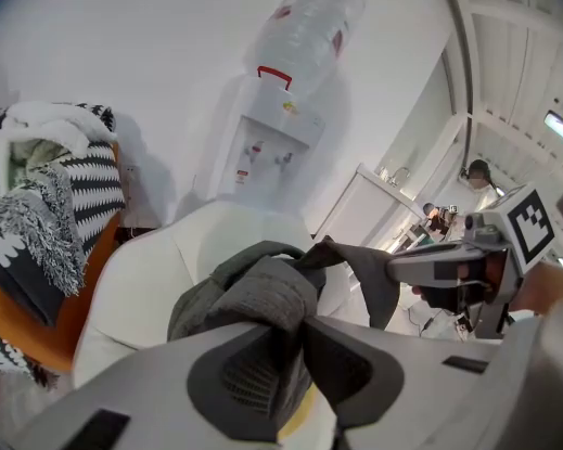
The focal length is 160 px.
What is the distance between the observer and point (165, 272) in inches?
11.77

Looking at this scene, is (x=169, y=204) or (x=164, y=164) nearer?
(x=164, y=164)

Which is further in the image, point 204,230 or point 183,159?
point 183,159

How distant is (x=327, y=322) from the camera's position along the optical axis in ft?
0.292

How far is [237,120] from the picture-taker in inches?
14.30

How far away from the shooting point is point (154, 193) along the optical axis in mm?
617

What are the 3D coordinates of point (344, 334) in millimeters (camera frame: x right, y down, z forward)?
(33, 56, 71)

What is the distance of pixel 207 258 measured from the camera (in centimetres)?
37.3

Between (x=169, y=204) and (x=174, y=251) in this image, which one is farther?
(x=169, y=204)

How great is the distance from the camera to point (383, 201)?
982mm

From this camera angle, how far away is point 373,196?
1036mm

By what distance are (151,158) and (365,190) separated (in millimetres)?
1243

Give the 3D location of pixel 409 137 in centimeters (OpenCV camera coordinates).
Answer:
(132.7, -93.7, 134.0)

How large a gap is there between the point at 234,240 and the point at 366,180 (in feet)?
3.437

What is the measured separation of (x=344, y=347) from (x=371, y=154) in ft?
4.382

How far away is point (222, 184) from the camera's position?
0.470 meters

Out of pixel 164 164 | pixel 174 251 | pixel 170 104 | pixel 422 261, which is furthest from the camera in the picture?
pixel 164 164

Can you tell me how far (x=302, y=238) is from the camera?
1.845 ft

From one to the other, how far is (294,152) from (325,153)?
51.6 centimetres

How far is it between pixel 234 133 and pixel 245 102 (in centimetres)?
8.2

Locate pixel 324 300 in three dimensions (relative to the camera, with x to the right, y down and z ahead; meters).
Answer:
(0.163, 0.283, 0.561)

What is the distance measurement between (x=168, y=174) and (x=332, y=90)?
0.858 m

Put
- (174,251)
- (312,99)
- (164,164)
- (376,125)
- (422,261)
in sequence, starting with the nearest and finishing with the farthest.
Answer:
(422,261)
(174,251)
(164,164)
(312,99)
(376,125)
